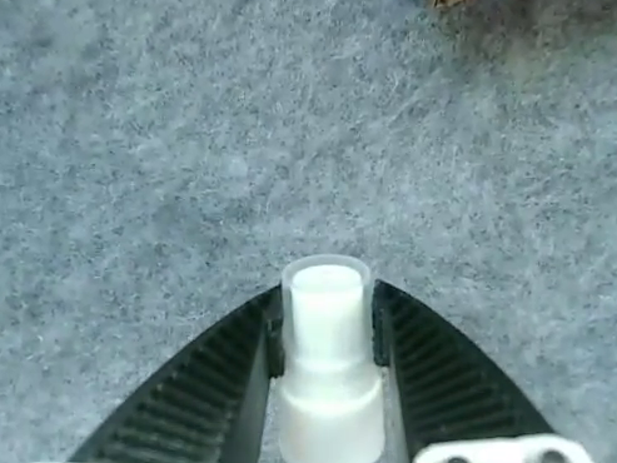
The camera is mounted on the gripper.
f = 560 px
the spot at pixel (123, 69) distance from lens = 17.4 centimeters.
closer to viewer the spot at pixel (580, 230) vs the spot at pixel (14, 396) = The spot at pixel (580, 230).
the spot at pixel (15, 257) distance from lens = 18.6 centimeters.
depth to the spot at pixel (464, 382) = 9.6 centimeters.
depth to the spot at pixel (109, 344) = 18.5 centimeters.
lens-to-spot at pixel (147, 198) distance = 17.8 centimeters.
